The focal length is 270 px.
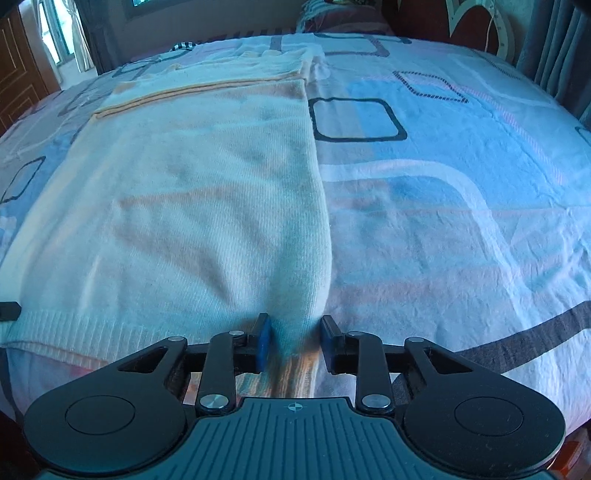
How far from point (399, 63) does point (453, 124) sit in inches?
9.14

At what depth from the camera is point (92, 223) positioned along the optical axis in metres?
0.209

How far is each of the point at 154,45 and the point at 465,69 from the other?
223.5 cm

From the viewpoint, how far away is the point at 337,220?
0.201 m

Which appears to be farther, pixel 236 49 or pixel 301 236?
pixel 236 49

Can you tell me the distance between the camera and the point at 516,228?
0.619 feet

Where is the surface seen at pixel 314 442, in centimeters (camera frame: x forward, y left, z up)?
(4.4, -0.4, -3.6)

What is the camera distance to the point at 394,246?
187 mm

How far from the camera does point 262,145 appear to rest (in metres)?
0.251

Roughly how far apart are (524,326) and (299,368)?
16.7 centimetres

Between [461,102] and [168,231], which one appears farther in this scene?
[461,102]

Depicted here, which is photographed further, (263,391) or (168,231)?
(168,231)

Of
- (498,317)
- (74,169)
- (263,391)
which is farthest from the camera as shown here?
(74,169)

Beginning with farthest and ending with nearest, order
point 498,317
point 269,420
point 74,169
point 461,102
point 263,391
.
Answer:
point 461,102, point 74,169, point 498,317, point 263,391, point 269,420

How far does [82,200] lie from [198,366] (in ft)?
0.871

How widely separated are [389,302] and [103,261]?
21.6 centimetres

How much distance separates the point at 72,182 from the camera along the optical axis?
0.827ft

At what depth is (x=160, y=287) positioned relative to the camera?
0.568 feet

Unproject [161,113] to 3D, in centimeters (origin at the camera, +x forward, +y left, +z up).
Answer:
(31.5, 18.5, 19.7)

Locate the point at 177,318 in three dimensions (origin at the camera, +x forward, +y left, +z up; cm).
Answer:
(16.1, 7.4, -4.0)

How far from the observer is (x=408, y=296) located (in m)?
0.165

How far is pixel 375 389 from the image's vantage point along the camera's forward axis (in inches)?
2.39

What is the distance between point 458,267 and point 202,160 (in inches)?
9.44
